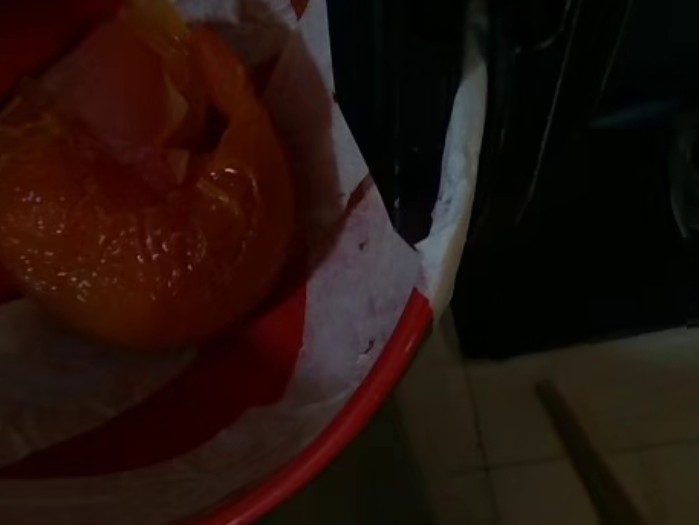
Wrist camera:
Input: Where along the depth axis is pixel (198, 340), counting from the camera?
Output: 14cm
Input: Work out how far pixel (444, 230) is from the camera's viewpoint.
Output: 7cm
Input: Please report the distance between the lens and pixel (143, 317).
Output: 13cm
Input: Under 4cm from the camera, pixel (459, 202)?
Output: nope
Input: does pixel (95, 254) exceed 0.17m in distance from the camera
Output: nope
